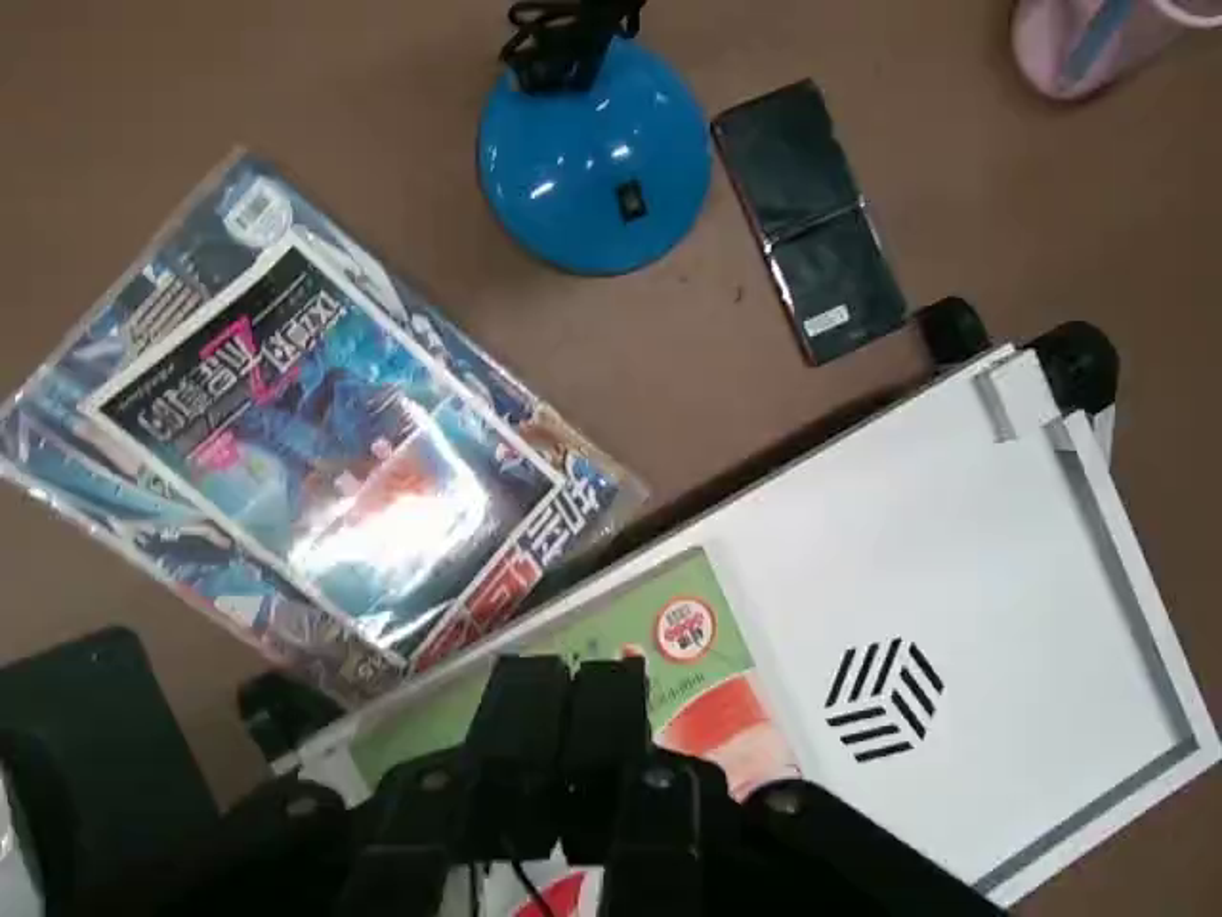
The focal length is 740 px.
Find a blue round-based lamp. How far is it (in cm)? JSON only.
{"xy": [592, 157], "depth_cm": 43.3}
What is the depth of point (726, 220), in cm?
46.2
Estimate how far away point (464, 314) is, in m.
0.43
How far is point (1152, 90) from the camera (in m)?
0.51
